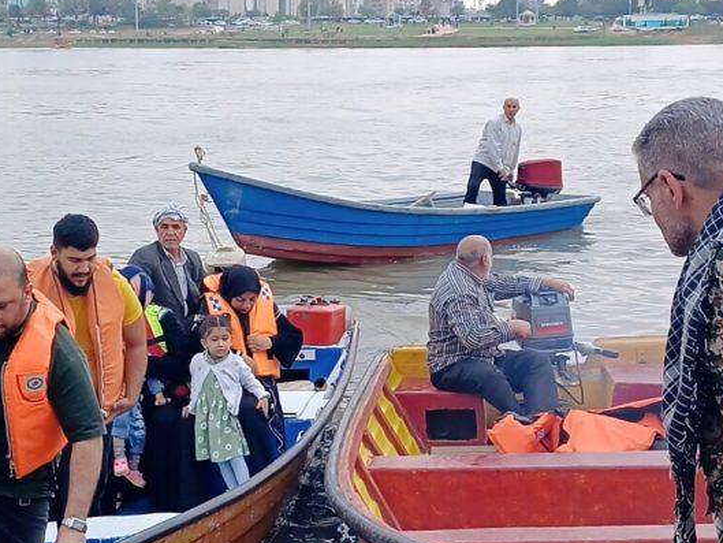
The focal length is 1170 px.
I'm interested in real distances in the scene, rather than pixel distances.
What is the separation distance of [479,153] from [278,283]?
3.10 metres

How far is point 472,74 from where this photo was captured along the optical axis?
62.7 metres

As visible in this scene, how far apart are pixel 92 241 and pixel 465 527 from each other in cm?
212

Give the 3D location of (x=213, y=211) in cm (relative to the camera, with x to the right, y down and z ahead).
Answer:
(-248, -101, 1960)

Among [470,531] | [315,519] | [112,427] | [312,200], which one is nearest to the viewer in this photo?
[470,531]

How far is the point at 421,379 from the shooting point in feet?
24.1

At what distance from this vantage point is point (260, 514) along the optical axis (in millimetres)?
5877

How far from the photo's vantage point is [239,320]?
6.09m

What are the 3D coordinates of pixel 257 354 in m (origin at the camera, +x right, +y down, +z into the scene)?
(-0.54, 0.44, 6.10)

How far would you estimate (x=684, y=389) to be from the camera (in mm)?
2352

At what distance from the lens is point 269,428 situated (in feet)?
19.8

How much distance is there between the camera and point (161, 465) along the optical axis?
19.3 ft

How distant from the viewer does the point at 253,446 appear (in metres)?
5.92

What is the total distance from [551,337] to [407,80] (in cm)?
5134

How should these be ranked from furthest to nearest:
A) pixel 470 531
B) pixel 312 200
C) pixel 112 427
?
pixel 312 200 > pixel 112 427 > pixel 470 531

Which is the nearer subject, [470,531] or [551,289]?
[470,531]

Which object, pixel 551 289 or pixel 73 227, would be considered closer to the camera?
pixel 73 227

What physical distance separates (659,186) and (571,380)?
4904 mm

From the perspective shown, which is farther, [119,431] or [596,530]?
[119,431]

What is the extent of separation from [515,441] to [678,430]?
144 inches

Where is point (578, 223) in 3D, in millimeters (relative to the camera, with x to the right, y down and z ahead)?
(3028, -667, 16318)

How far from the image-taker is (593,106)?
41.4 meters

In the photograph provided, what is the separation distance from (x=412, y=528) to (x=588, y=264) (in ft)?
32.7
